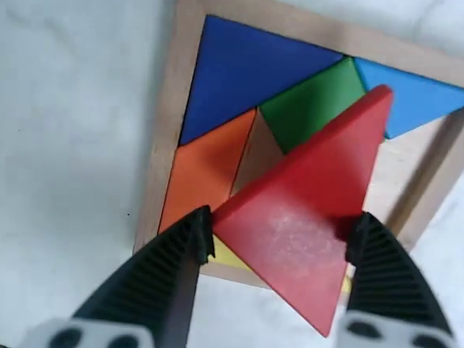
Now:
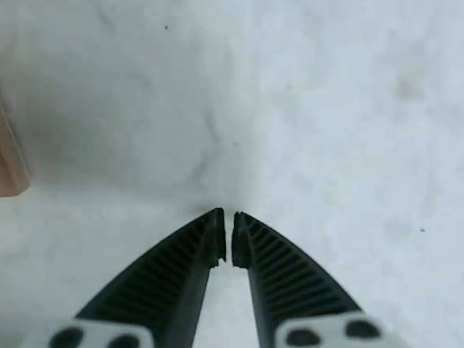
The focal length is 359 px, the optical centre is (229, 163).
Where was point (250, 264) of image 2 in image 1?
on the gripper
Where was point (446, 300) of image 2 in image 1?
out of view
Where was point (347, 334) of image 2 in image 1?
on the gripper
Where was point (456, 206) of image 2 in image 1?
out of view
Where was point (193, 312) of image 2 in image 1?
on the gripper
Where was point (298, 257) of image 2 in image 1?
on the gripper
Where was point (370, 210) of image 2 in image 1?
out of view
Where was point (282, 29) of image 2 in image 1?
out of view
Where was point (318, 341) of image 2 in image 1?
on the gripper
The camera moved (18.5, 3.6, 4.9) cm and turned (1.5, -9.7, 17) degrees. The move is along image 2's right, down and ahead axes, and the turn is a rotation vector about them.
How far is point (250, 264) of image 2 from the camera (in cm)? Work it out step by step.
In image 1: it moves with the camera, so can't triangulate
Estimated depth ≈ 10.6 cm
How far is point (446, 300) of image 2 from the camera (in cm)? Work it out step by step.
In image 1: out of view, so can't triangulate
Estimated depth ≈ 14.6 cm
